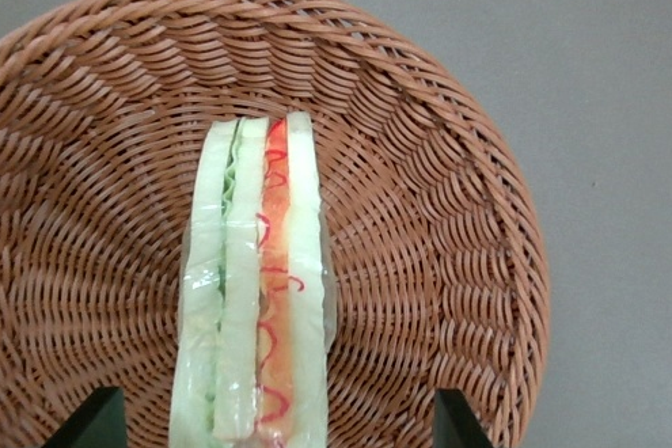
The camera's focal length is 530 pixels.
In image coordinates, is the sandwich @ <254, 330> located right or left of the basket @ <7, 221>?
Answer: right
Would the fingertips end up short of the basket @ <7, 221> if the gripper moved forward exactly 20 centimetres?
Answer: no
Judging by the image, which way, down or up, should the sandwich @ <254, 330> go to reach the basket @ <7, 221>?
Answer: up
